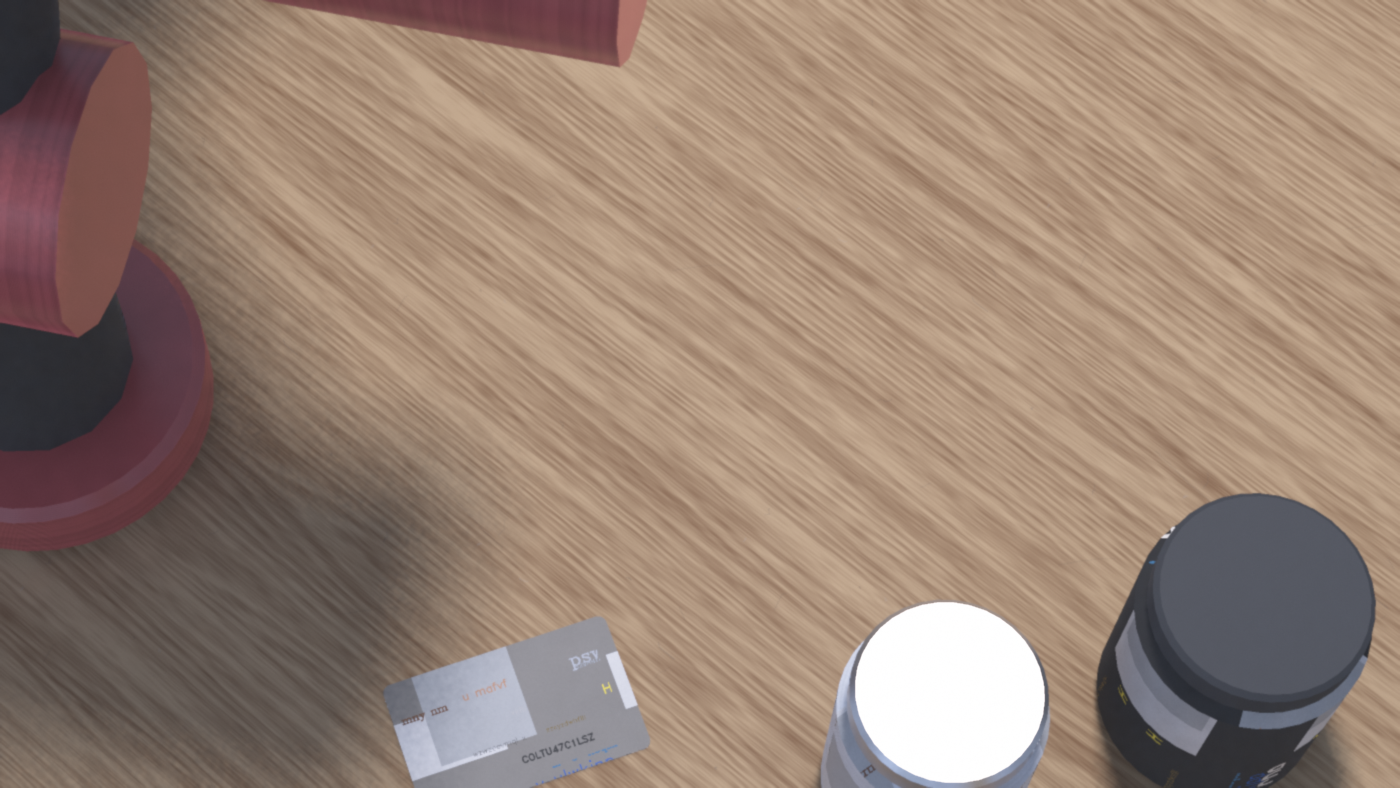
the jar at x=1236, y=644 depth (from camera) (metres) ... 0.946
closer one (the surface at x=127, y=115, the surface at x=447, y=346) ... surface at x=127, y=115
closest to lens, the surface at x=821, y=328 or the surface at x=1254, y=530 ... surface at x=1254, y=530
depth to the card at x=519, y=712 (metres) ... 1.039
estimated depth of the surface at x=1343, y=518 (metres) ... 1.083
